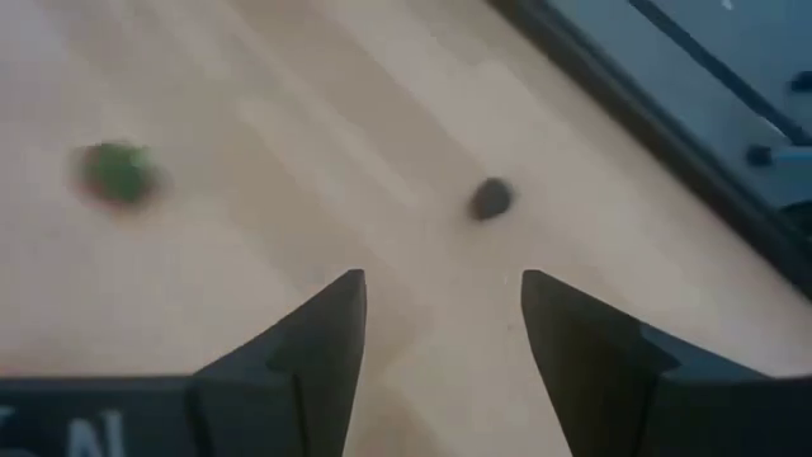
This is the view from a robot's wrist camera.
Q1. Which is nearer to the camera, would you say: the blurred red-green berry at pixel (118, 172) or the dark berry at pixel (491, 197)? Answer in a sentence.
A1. It's the blurred red-green berry.

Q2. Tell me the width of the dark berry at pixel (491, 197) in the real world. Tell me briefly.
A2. Close to 3.2 cm.

